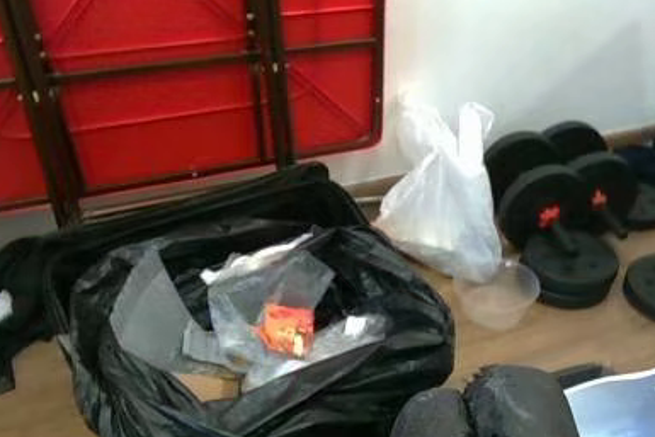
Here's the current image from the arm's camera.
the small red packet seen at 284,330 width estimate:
7.6 centimeters
